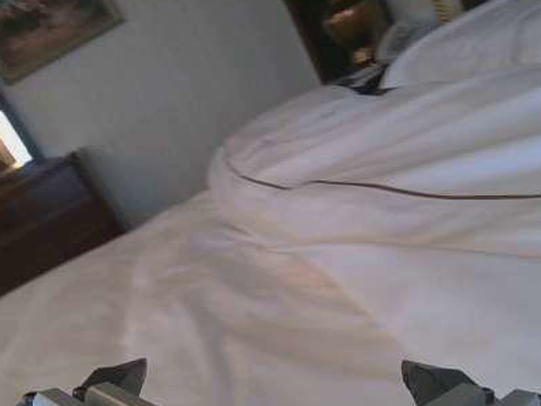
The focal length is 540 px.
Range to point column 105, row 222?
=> The depth is 296.3 cm.
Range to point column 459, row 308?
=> The depth is 36.2 cm.
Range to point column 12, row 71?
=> The depth is 315.7 cm.
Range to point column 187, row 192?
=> The depth is 351.5 cm.
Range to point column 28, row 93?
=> The depth is 319.7 cm.
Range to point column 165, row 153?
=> The depth is 345.5 cm.
